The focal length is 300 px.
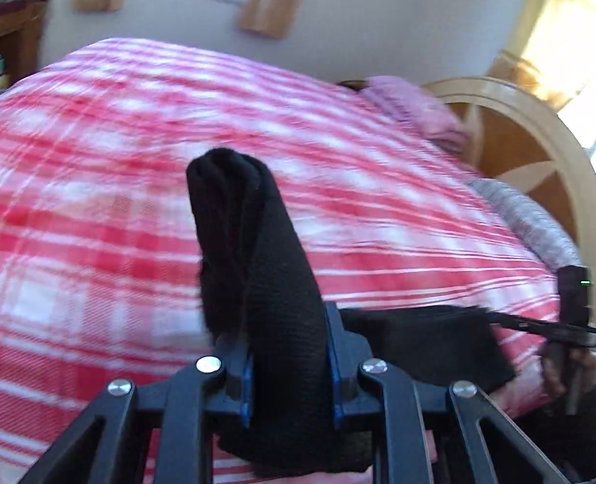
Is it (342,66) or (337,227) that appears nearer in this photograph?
(337,227)

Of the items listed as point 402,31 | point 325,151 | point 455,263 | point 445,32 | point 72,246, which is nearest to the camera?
point 72,246

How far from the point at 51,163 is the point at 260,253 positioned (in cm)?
38.0

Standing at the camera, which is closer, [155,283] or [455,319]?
[155,283]

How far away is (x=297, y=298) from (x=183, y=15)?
2.327 metres

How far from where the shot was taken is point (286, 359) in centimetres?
9.3

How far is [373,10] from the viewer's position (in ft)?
5.940

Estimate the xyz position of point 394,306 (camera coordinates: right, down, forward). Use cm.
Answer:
(12.6, 8.4, 36.8)

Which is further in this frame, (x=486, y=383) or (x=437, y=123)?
(x=437, y=123)

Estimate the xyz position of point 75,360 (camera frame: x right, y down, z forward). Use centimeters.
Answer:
(-17.2, 9.4, 17.0)

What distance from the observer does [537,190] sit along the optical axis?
102.4cm

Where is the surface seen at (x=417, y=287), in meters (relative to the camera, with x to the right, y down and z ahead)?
(0.177, 0.068, 0.414)

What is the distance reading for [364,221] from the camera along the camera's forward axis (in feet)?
1.624

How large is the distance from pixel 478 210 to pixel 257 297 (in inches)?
37.89

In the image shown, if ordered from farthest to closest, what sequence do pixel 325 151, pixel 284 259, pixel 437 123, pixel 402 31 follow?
1. pixel 402 31
2. pixel 437 123
3. pixel 325 151
4. pixel 284 259

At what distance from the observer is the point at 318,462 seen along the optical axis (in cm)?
8.5

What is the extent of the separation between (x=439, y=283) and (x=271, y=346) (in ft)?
1.372

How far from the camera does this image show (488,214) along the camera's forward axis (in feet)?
2.801

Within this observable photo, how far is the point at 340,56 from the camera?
2044 mm

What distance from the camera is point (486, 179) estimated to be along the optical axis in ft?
3.261

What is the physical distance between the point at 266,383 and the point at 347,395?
0.031m

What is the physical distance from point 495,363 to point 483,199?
843 mm

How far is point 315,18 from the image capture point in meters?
1.785
